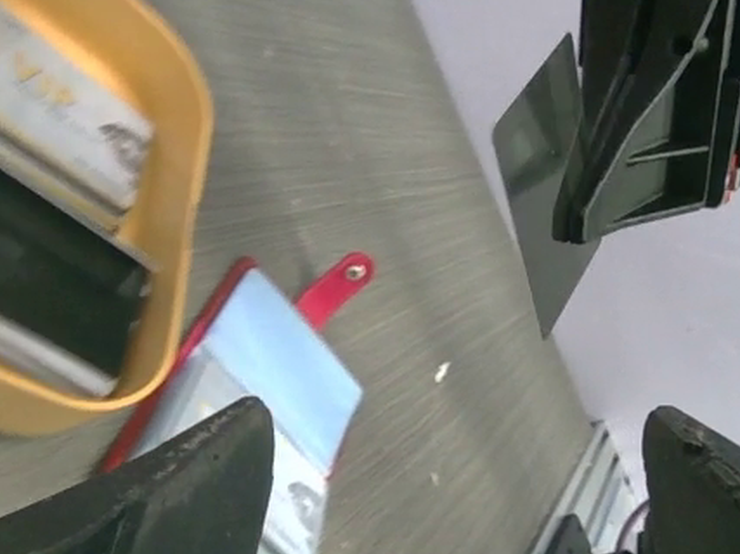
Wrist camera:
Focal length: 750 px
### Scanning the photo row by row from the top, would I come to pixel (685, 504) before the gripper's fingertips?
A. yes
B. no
B.

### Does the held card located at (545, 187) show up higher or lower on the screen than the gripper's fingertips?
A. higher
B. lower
A.

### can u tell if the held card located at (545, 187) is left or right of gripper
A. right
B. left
A.

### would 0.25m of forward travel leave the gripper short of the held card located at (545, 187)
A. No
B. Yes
A.

